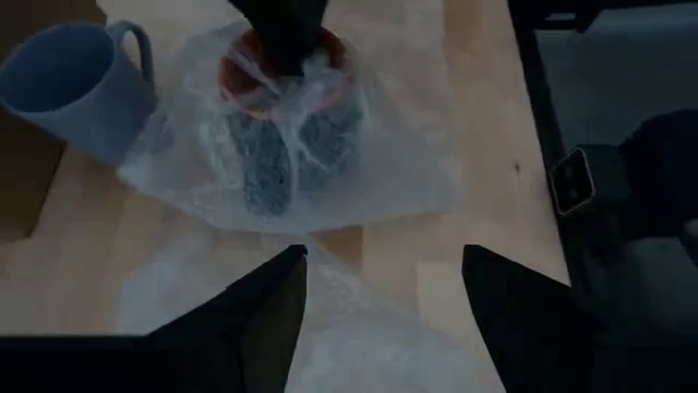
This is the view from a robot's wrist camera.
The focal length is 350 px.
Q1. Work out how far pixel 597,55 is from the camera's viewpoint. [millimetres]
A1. 376

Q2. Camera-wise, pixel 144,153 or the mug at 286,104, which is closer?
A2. mug at 286,104

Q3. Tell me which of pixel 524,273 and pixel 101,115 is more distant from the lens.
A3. pixel 101,115

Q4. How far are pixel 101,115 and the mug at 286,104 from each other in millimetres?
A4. 155

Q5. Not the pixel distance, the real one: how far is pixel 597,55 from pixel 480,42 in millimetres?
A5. 127

